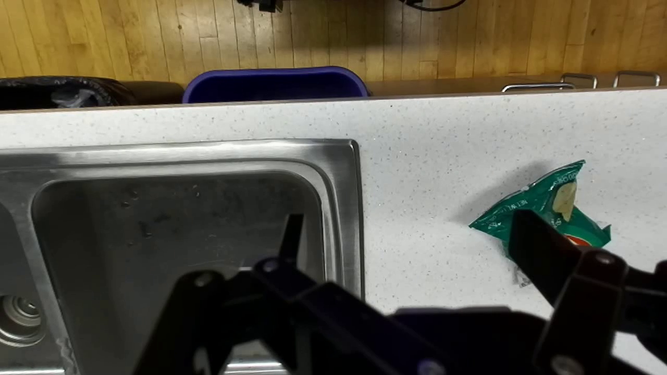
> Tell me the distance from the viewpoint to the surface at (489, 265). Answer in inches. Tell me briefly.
I'd estimate 19.1 inches.
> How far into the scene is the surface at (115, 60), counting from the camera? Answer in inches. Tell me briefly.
It's 48.6 inches away.
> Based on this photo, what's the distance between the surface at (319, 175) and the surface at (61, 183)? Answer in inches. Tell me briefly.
It comes to 12.3 inches.
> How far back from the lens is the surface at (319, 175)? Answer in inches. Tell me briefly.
The camera is 17.6 inches from the surface at (319, 175).
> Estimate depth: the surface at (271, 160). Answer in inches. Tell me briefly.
17.4 inches from the camera.
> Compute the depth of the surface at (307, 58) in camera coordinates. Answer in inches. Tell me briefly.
The surface at (307, 58) sits about 48.7 inches away.
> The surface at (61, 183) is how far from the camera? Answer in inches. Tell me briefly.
About 18.0 inches.
